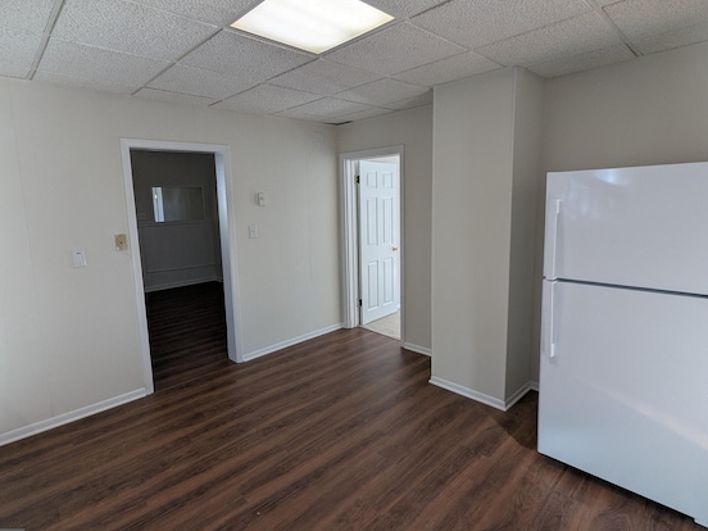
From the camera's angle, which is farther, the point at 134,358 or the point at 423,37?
the point at 134,358

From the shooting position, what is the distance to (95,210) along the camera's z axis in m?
2.81

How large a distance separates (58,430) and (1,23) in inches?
103

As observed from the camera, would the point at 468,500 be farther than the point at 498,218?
No

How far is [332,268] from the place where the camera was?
15.2 ft

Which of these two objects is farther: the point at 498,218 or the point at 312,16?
the point at 498,218

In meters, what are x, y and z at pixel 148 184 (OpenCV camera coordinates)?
(-3.70, -1.47, 6.63)

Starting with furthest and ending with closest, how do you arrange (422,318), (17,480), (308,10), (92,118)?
(422,318) > (92,118) > (17,480) > (308,10)

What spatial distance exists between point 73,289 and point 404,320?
300cm

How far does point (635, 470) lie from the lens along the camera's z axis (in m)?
2.07

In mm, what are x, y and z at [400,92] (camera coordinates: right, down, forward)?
(376, -1410, 3098)

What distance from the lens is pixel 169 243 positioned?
23.0 ft

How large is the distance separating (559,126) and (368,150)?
1852 millimetres

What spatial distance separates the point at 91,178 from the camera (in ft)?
9.09

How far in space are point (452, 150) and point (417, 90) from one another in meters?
0.59

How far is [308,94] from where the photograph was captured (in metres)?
3.04

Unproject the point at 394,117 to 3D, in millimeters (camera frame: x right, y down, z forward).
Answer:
(401, -1502, 3846)

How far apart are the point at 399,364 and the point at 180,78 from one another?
3.04 metres

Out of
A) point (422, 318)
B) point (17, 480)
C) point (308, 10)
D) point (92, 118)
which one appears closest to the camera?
point (308, 10)

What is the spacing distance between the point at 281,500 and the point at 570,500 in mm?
1525

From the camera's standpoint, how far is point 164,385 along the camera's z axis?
11.1 feet

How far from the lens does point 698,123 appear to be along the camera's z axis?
238cm

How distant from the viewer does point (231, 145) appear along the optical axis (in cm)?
354
